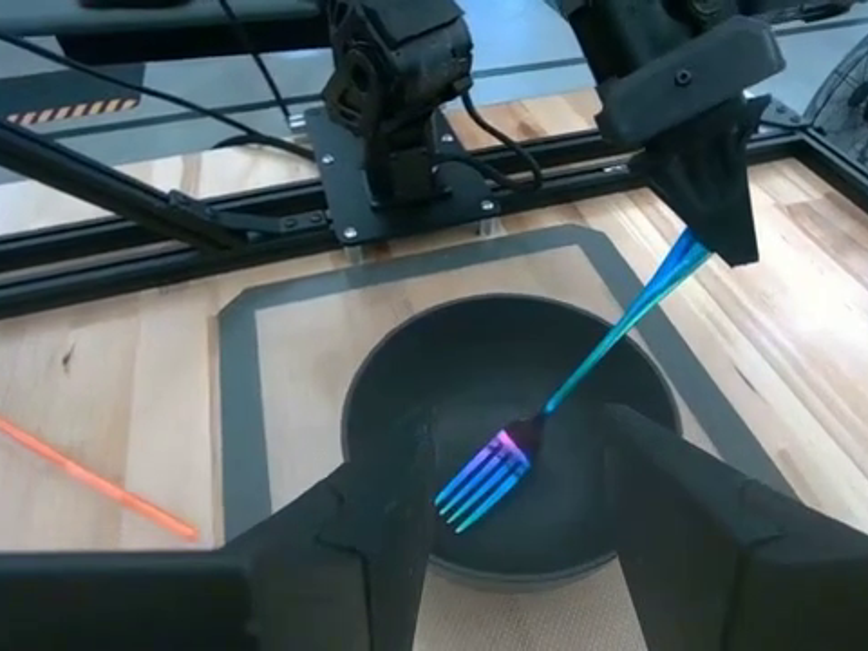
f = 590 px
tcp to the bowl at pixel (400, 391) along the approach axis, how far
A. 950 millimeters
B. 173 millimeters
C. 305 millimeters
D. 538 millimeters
B

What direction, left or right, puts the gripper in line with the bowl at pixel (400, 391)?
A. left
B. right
A

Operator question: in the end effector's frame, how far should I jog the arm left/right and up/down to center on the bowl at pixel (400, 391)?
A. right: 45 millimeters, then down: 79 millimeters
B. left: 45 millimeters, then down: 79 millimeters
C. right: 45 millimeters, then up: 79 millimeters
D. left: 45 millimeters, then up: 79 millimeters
B

